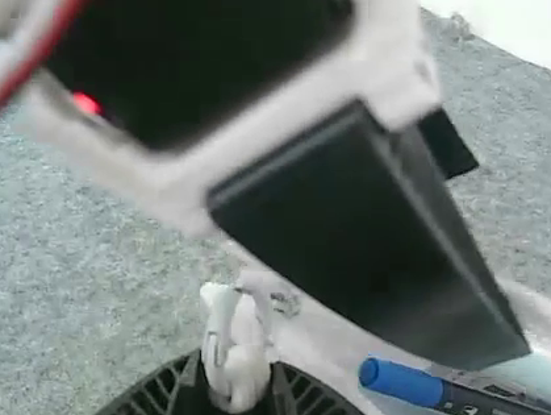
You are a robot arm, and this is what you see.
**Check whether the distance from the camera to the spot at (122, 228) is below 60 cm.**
yes

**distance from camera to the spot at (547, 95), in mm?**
453 mm

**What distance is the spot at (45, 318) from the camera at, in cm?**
29.2 cm

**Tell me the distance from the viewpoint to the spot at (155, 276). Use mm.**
313 mm

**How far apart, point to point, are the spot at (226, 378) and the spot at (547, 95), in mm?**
415 mm

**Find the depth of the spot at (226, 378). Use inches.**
4.6 in

